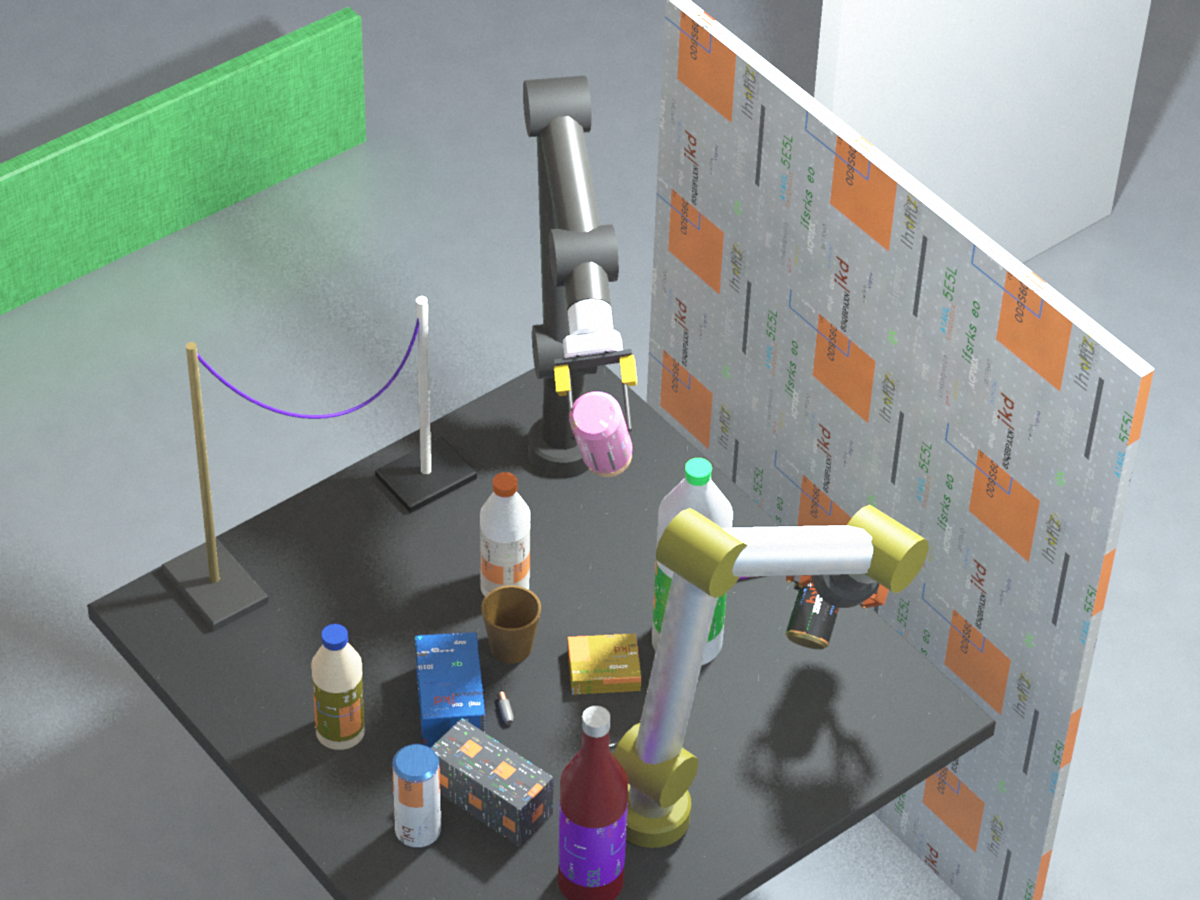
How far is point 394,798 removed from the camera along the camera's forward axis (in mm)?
3619

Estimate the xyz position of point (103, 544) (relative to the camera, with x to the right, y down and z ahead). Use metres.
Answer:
(-0.757, 0.144, 4.781)

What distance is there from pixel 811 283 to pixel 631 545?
0.404 m

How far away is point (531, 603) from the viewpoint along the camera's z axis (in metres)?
3.844

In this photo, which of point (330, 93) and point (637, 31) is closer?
point (330, 93)

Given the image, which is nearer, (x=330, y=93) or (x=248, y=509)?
(x=248, y=509)

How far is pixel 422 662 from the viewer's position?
12.389 feet

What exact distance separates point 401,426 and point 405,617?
1.094 meters

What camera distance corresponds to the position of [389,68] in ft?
18.309

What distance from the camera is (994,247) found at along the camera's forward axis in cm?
362.9

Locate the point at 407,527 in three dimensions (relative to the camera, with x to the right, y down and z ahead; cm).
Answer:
(-24.6, 9.9, 400.9)

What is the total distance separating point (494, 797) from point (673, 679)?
0.919 feet

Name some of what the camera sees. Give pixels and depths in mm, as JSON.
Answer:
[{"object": "bottle", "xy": [592, 816], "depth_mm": 3484}, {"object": "box", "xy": [448, 683], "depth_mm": 3754}]

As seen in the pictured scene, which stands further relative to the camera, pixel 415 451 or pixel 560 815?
pixel 415 451

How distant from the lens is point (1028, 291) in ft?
11.776

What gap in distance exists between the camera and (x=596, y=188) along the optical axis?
5.371 metres

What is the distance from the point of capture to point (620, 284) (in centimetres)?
520.7

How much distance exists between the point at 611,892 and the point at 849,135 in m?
0.944
